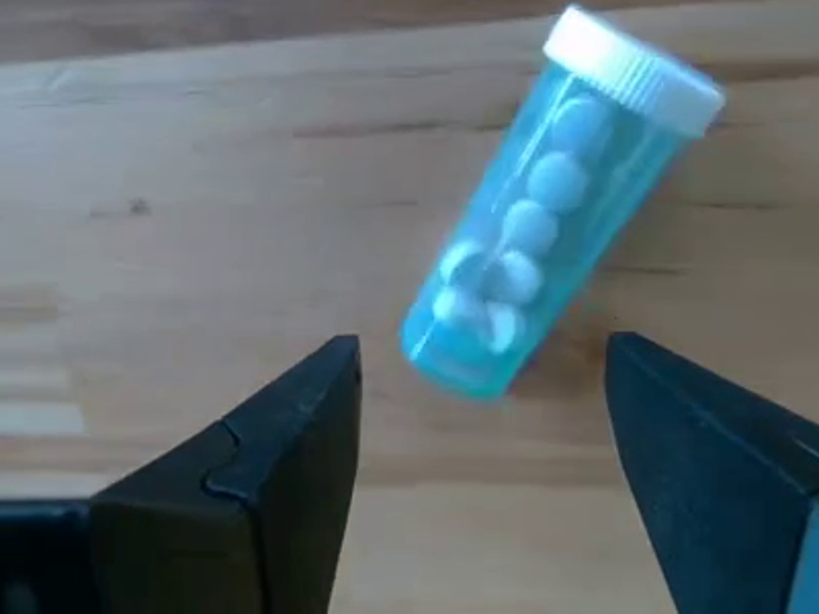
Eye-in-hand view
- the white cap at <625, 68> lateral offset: right: 1.6 centimetres
